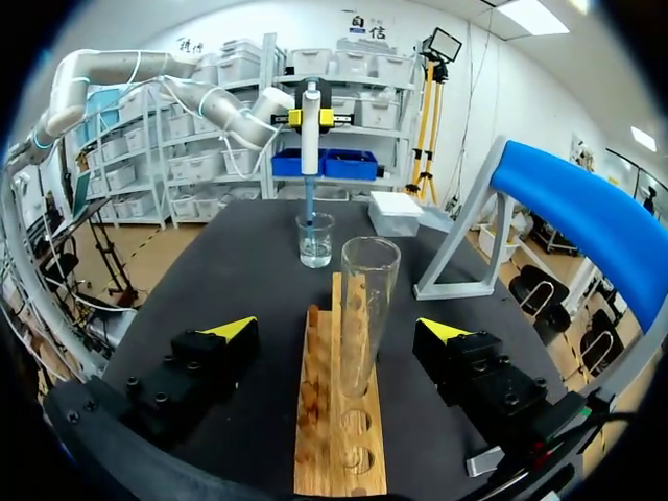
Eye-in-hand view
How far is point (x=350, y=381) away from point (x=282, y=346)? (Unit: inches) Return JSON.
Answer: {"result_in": 6.5}
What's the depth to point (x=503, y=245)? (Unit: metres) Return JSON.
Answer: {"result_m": 0.283}
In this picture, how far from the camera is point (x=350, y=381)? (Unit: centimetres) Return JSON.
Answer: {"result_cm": 11.6}
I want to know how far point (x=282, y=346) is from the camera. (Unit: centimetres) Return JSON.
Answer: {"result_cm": 25.4}
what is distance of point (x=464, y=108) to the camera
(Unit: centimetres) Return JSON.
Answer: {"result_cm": 178.2}
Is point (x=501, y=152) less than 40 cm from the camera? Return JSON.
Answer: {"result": true}
